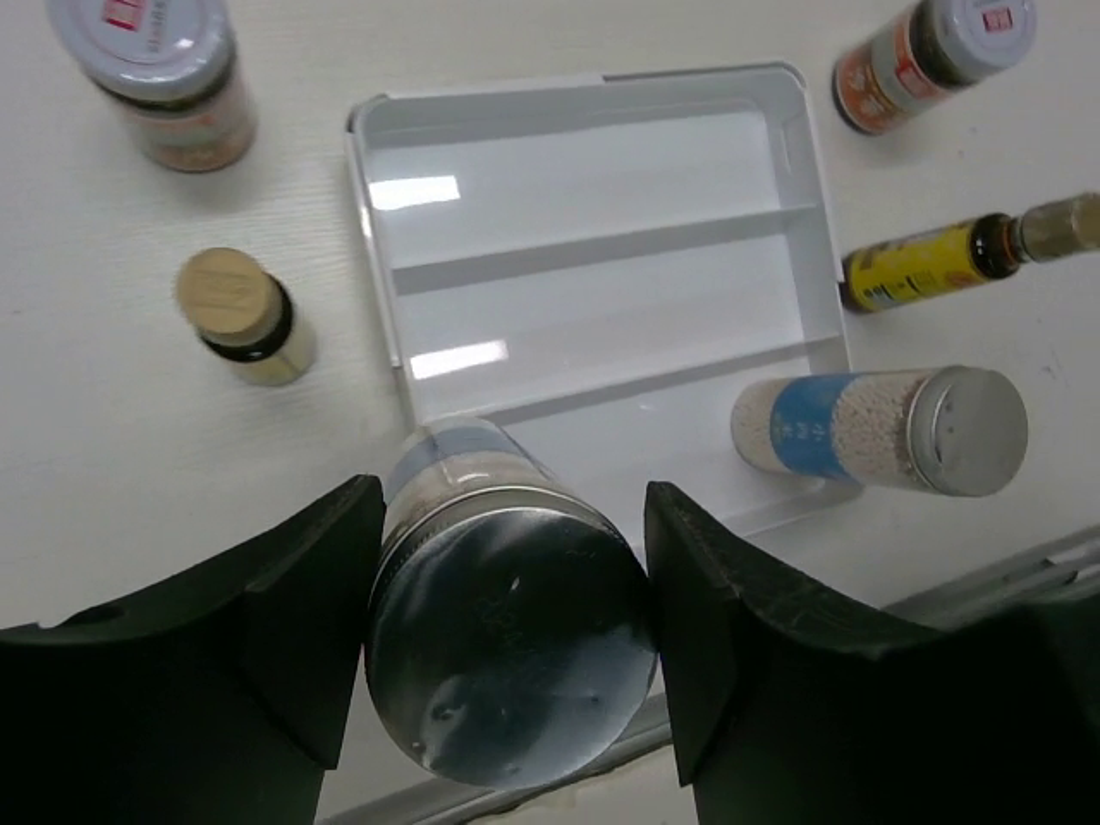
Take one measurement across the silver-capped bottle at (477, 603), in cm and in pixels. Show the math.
Real size ~ 5.1 cm
Edges: (374, 589), (652, 628)
Size in the image = sqrt((652 - 374)**2 + (628 - 589)**2) = 281 px
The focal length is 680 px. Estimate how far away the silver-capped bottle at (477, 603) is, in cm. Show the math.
Distance = focal length * real size / size in the image = 680 * 5.1 / 281 = 12.3 cm
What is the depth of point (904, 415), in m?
0.298
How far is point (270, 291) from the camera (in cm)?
21.8
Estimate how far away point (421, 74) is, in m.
0.377
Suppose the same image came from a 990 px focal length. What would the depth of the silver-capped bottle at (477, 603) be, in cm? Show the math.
Distance = focal length * real size / size in the image = 990 * 5.1 / 281 = 18.0 cm
